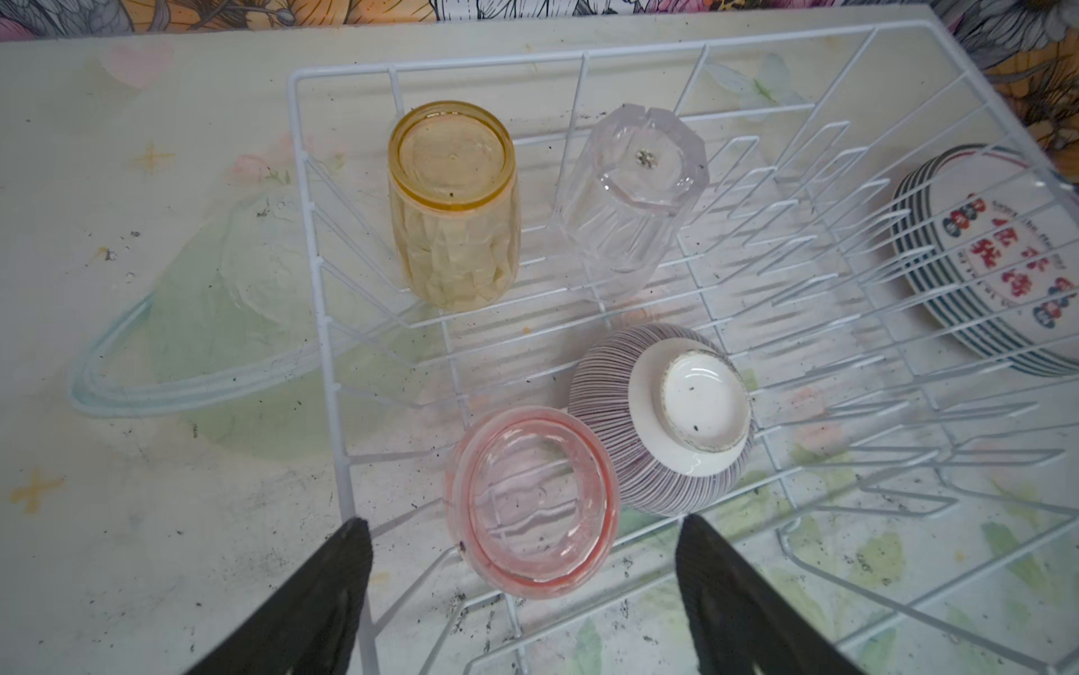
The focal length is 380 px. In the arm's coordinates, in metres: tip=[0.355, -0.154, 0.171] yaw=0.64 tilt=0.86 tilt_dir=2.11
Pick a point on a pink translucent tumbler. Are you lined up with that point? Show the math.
Pink translucent tumbler: pixel (531, 503)
Going straight down, the gripper lands at: (494, 511)
Gap right in the picture ≈ 0.024 m
Gap up in the picture ≈ 0.004 m
Picture right, in the arm's axes = (cos(yaw), sin(yaw)) = (cos(0.64), sin(0.64)) = (0.802, 0.597)
Picture up, in the arm's axes = (-sin(yaw), cos(yaw)) = (-0.597, 0.802)
Move = gap right · picture right + gap up · picture up = 0.024 · (0.802, 0.597) + 0.004 · (-0.597, 0.802) = (0.017, 0.018) m
Goal = tip + move = (0.355, -0.154) + (0.017, 0.018) = (0.372, -0.136) m
Length of the move = √(0.017² + 0.018²) = 0.025 m
Lined up (within 0.02 m)? 0.025 ≥ 0.02, so no
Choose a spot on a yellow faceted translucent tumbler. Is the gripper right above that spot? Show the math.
Yellow faceted translucent tumbler: pixel (452, 210)
Going straight down, the gripper lands at: (494, 511)
Gap right in the picture ≈ -0.027 m
Gap up in the picture ≈ 0.126 m
Picture right, in the arm's axes = (cos(yaw), sin(yaw)) = (cos(0.64), sin(0.64)) = (0.802, 0.597)
Picture up, in the arm's axes = (-sin(yaw), cos(yaw)) = (-0.597, 0.802)
Move = gap right · picture right + gap up · picture up = -0.027 · (0.802, 0.597) + 0.126 · (-0.597, 0.802) = (-0.097, 0.085) m
Goal = tip + move = (0.355, -0.154) + (-0.097, 0.085) = (0.258, -0.069) m
Length of the move = √((-0.097)² + 0.085²) = 0.129 m
Lined up (within 0.02 m)? 0.129 ≥ 0.02, so no
